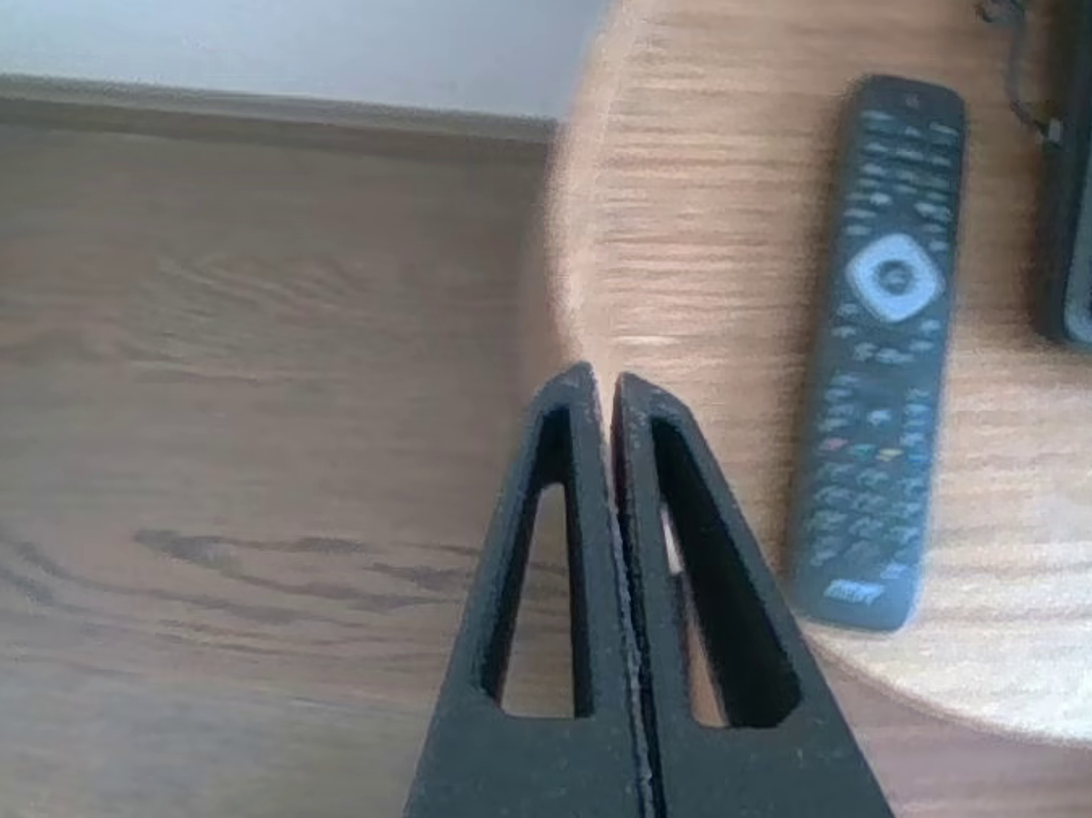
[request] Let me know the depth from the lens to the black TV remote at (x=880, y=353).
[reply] 39.4cm
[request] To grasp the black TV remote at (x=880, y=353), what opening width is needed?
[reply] 5.0cm
